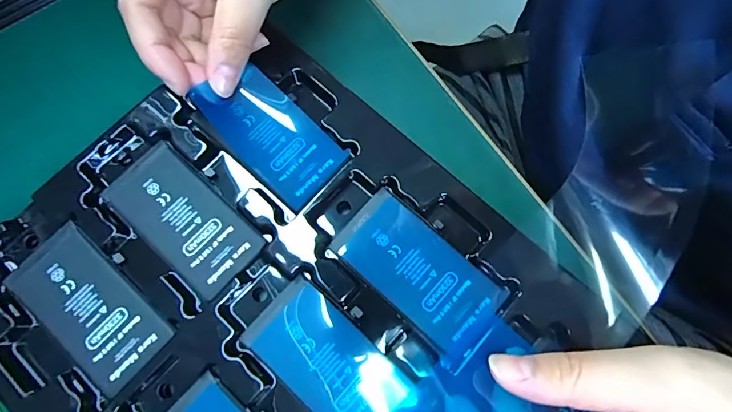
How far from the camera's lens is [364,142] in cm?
23.3

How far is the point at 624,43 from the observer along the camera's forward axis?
198 millimetres

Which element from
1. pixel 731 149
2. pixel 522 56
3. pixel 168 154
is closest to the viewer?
pixel 731 149

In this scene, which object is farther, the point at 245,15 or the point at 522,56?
the point at 522,56

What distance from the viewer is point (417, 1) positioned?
0.750 metres

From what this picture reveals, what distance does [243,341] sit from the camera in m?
0.214

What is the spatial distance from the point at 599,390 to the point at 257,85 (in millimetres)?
207

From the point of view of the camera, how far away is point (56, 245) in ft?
0.735

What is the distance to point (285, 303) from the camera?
8.54 inches

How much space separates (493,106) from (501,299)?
0.200 m

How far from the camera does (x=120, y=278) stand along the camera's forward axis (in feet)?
0.722

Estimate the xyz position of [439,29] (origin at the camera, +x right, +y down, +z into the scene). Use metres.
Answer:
(0.137, -0.327, 0.799)

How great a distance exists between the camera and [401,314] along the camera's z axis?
0.706ft

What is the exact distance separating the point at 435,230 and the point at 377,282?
4.1cm

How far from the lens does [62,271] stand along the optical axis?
0.220m

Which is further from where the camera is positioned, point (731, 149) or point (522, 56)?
point (522, 56)

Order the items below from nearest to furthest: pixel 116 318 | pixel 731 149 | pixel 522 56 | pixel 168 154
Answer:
pixel 731 149, pixel 116 318, pixel 168 154, pixel 522 56

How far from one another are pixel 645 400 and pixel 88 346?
240 millimetres

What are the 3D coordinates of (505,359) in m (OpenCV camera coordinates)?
(0.055, 0.060, 0.169)

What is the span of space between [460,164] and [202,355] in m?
0.171

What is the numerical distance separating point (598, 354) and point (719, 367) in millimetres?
37

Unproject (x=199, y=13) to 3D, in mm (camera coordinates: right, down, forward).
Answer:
(-90, -104, 232)

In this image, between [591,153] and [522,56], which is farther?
[522,56]
